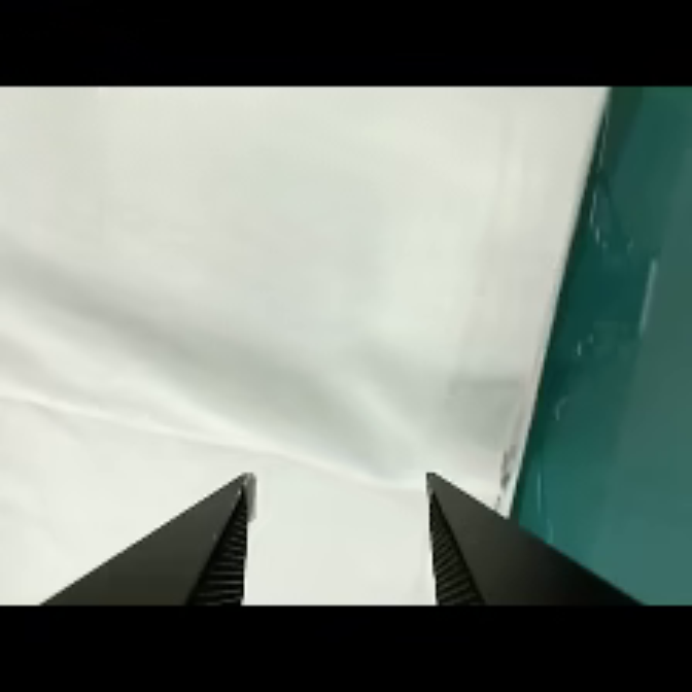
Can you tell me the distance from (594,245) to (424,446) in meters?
0.085

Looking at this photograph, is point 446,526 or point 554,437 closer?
point 446,526

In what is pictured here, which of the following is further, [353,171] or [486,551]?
[353,171]

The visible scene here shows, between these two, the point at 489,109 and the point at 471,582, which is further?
the point at 489,109

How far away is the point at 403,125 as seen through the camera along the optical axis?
20.8 cm

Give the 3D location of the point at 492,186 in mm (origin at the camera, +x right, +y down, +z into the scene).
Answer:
(56, -58, 207)

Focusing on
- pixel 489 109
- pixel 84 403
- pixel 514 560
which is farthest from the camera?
pixel 84 403

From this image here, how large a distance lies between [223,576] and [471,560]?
0.159ft

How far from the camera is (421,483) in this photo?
25.1 centimetres

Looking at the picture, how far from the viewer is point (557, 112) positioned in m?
0.195

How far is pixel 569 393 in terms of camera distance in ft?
0.726

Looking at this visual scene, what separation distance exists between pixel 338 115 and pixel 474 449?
0.383 feet

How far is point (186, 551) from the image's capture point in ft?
0.406

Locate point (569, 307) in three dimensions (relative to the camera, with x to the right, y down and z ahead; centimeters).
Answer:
(8.1, -2.3, 21.3)

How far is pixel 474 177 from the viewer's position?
8.17 inches

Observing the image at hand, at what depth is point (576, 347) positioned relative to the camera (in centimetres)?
21.6

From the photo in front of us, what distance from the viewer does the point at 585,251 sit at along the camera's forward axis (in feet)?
0.674

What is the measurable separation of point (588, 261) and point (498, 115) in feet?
0.161

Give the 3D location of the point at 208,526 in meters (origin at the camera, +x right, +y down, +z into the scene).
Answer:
(-0.018, 0.027, 0.135)

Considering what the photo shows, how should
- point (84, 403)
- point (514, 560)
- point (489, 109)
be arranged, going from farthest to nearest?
1. point (84, 403)
2. point (489, 109)
3. point (514, 560)

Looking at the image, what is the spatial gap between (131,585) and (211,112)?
0.161 meters

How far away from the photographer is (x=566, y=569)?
0.372 ft

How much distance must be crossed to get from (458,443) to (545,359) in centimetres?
4.1
